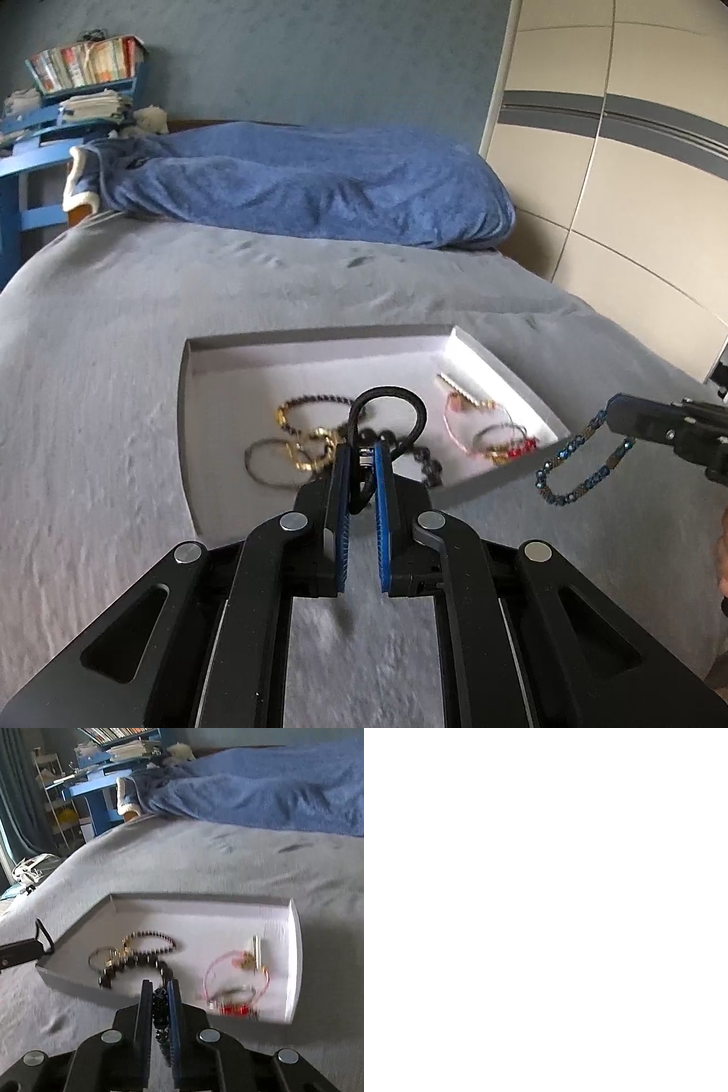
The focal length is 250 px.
Which has more distance from the camera: the surface at x=200, y=932 or the surface at x=39, y=1042?
[A] the surface at x=200, y=932
[B] the surface at x=39, y=1042
A
Which has more distance from the camera: the tray @ x=295, y=953 or the surface at x=115, y=741?
[A] the surface at x=115, y=741
[B] the tray @ x=295, y=953
A
Which has more distance from the camera: the surface at x=267, y=791 or the surface at x=183, y=950?
[A] the surface at x=183, y=950
[B] the surface at x=267, y=791
B
Which has more distance from the camera: the surface at x=201, y=775 or the surface at x=227, y=735?
[A] the surface at x=201, y=775
[B] the surface at x=227, y=735
B
